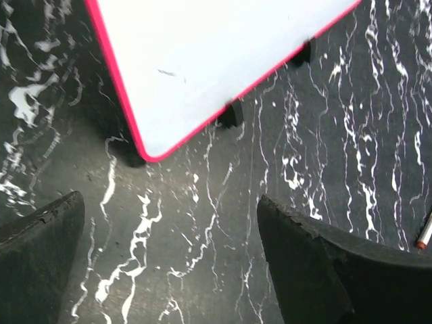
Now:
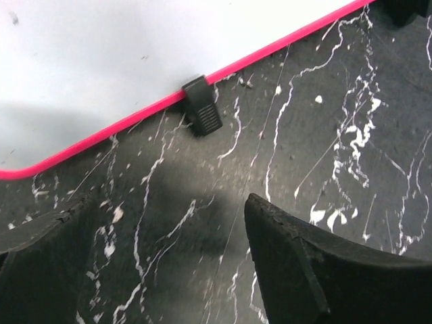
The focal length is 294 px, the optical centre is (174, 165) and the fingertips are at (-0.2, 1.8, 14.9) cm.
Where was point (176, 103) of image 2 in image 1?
[224, 112]
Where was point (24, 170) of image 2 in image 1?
[162, 156]
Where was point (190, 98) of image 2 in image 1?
[234, 108]
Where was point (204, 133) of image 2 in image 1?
[232, 126]
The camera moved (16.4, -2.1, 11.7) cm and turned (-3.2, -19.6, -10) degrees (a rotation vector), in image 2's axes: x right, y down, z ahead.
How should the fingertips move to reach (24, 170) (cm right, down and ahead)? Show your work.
In image 1: (162, 156)
Lens distortion: small
Without the rotation = (162, 156) rotated by (3.2, 19.6, 10) degrees = (268, 146)
Parallax in x = 268 - 24 = 244 px
Pixels from centre = 268 - 174 = 94 px
Depth = (focal length * move right - pixels from centre * move ahead) / parallax = (294 * 16.4 - 94 * 11.7) / 244 = (4821.6 - 1099.8) / 244 = 3721.8 / 244 = 15.3 cm
Right of the camera ≈ -8.0 cm
Down from the camera ≈ 0.3 cm
Offset = (right, down, depth) - fingertips = (-8.0, 0.3, 15.3) - (-0.2, 1.8, 14.9) = (-7.8, -1.5, 0.4) cm
Would closing now pinch that exact spot? no
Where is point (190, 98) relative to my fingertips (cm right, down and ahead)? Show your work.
In image 1: (234, 108)
Lens distortion: small
Without the rotation = (234, 108) rotated by (3.2, 19.6, 10) degrees = (366, 104)
Parallax in x = 366 - 190 = 176 px
Pixels from centre = 366 - 174 = 192 px
Depth = (focal length * move right - pixels from centre * move ahead) / parallax = (294 * 16.4 - 192 * 11.7) / 176 = (4821.6 - 2246.4) / 176 = 2575.2 / 176 = 14.6 cm
Right of the camera = (x - centre x) * depth / focal length = (190 - 174) * 14.6 / 294 = 0.8 cm
Down from the camera = (y - centre y) * depth / focal length = (98 - 165) * 14.6 / 294 = -3.3 cm
Offset = (right, down, depth) - fingertips = (0.8, -3.3, 14.6) - (-0.2, 1.8, 14.9) = (1.0, -5.1, -0.3) cm
Would closing now pinch that exact spot? no
